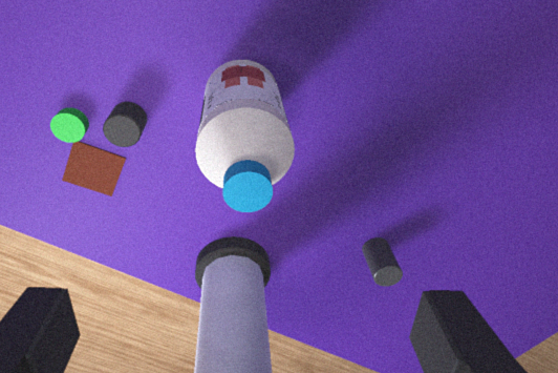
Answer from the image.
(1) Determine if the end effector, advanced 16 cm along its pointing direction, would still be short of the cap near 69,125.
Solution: yep
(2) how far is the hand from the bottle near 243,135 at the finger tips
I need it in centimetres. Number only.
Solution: 15.0
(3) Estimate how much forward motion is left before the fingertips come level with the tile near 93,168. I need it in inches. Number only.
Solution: 10.4
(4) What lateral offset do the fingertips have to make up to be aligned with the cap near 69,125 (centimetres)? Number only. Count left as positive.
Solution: 16.6
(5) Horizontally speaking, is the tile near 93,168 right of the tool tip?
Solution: nope
